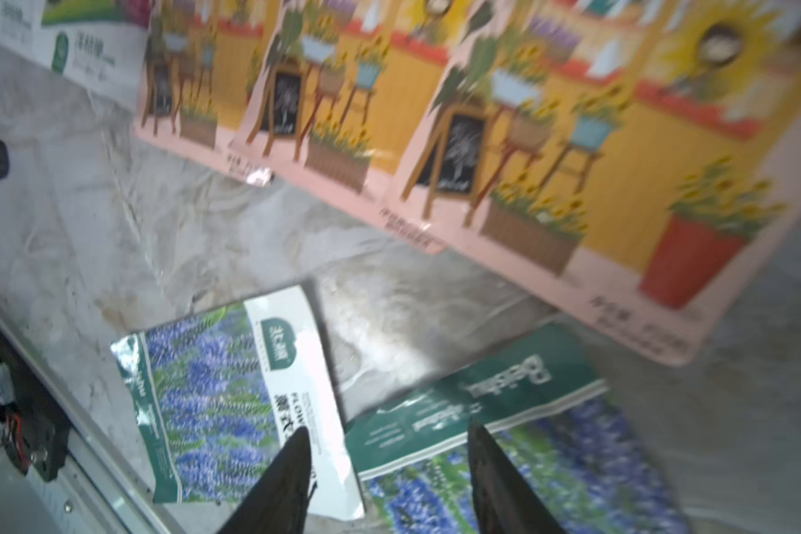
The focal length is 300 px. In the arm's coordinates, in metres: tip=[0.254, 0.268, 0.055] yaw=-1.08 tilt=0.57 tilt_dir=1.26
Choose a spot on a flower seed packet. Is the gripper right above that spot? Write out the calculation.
Flower seed packet: pixel (226, 377)
Spot straight below the gripper: (424, 396)
Offset right in the picture ≈ -0.125 m
Offset up in the picture ≈ -0.016 m (measured parallel to the ground, though from here the point appears above the landing spot)
Picture right, in the arm's axes = (cos(yaw), sin(yaw)) = (cos(-1.08), sin(-1.08)) = (0.471, -0.882)
Picture up, in the arm's axes = (-sin(yaw), cos(yaw)) = (0.882, 0.471)
Move = offset right × picture right + offset up × picture up = -0.125 × (0.471, -0.882) + (-0.016) × (0.882, 0.471) = (-0.073, 0.103) m
New position = tip + move = (0.254, 0.268) + (-0.073, 0.103) = (0.181, 0.371) m
Length of the move = √((-0.073)² + 0.103²) = 0.126 m
Lined up (within 0.02 m)? 0.126 ≥ 0.02, so no
